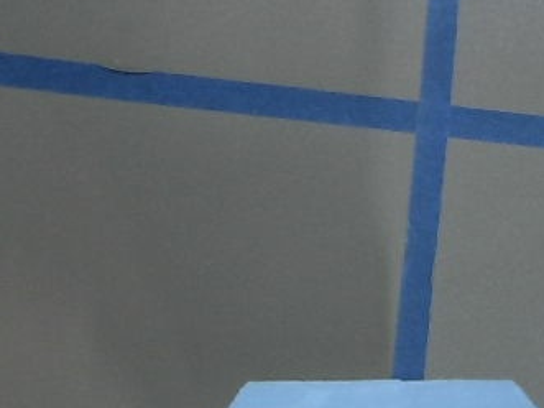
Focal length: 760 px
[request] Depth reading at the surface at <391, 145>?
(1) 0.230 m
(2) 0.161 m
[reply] (1) 0.230 m
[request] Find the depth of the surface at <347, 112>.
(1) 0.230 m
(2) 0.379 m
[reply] (1) 0.230 m
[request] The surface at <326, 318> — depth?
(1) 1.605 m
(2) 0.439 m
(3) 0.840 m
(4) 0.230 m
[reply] (4) 0.230 m
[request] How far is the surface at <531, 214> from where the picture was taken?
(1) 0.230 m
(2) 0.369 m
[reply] (1) 0.230 m
